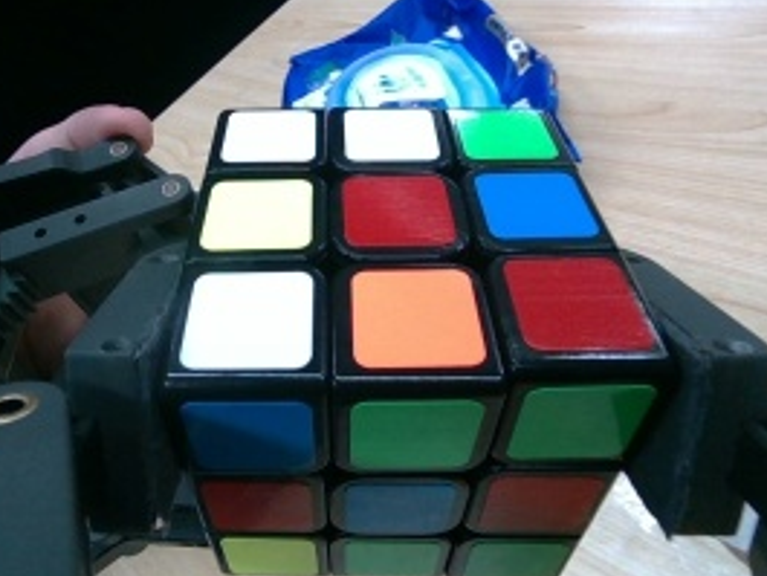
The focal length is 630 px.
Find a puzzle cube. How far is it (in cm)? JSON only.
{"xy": [406, 334], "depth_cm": 7.3}
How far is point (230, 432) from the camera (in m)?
0.073
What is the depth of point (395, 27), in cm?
39.8
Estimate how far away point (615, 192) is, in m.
0.271
